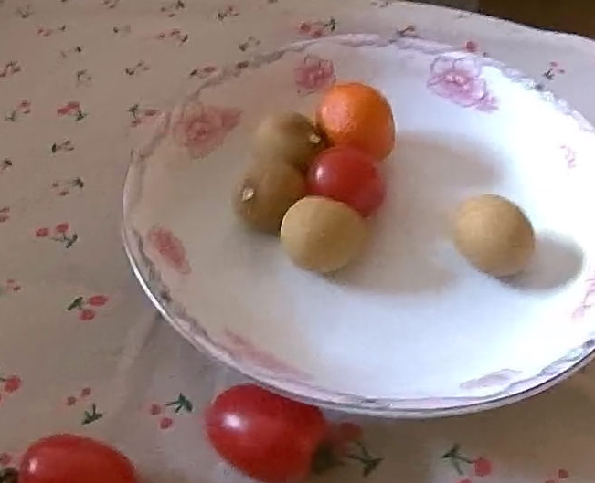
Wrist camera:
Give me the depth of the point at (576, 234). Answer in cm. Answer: 24.1 centimetres
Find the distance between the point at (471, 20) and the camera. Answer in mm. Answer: 361 millimetres
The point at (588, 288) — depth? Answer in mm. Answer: 219 millimetres
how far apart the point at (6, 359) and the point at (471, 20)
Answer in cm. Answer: 29.5 centimetres
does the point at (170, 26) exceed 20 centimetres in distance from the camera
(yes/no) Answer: yes
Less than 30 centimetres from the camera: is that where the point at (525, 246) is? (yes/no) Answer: yes
